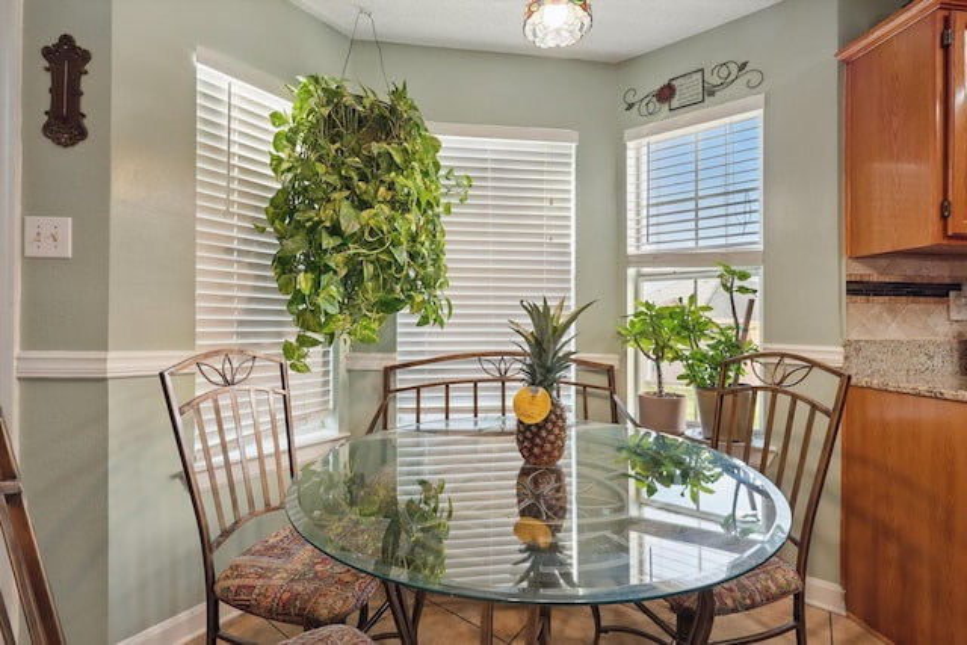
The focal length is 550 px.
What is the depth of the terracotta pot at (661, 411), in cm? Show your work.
Endpoints: (638, 412), (685, 412)
Actual span: about 22.1 cm
Apparent span = 685 - 638 = 47 px
Distance = focal length * actual span / apparent span = 550 * 22.1 / 47 = 258.6 cm
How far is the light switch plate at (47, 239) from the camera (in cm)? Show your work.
Endpoints: (23, 237), (72, 237)
Actual span: about 16.0 cm
Apparent span = 72 - 23 = 49 px
Distance = focal length * actual span / apparent span = 550 * 16.0 / 49 = 179.6 cm
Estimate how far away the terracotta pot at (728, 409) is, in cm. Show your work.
Endpoints: (737, 385), (737, 442)
Actual span: about 24.7 cm
Apparent span = 442 - 385 = 57 px
Distance = focal length * actual span / apparent span = 550 * 24.7 / 57 = 238.3 cm
